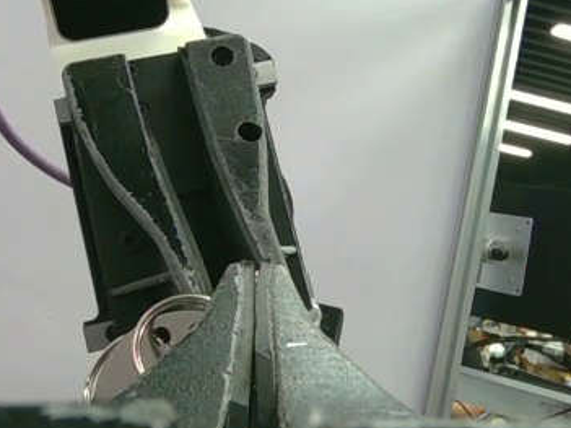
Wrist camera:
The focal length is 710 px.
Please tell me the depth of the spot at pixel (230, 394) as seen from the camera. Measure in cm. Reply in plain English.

Around 8.3 cm.

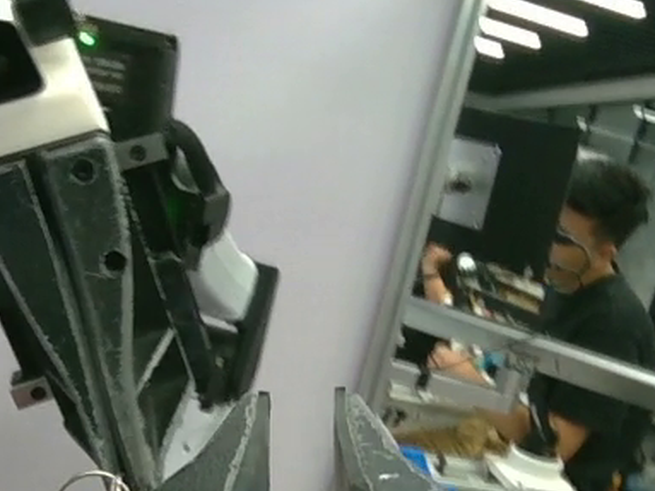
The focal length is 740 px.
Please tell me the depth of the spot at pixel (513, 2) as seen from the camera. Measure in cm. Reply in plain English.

Around 479.5 cm.

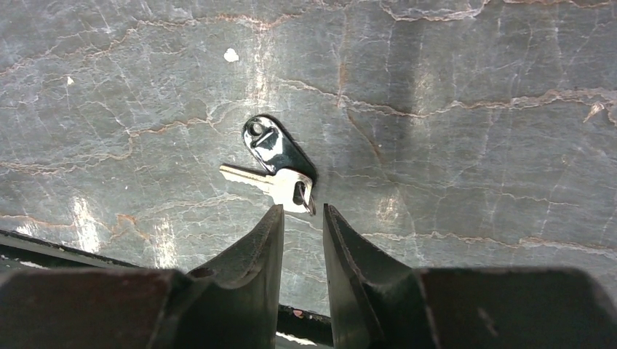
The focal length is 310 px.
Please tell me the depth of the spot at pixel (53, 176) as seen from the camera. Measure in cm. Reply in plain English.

Around 20.4 cm.

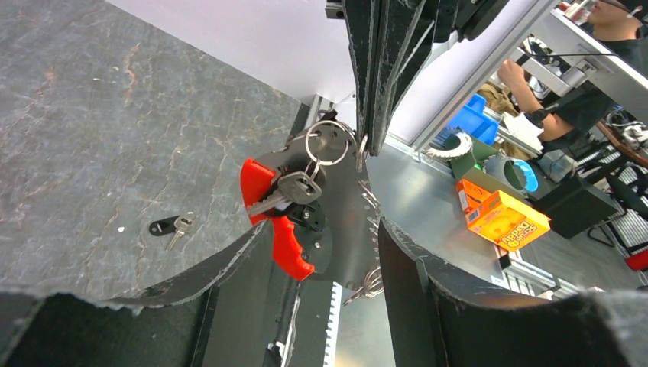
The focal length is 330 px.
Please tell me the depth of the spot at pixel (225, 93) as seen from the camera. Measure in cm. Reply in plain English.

Around 66.2 cm.

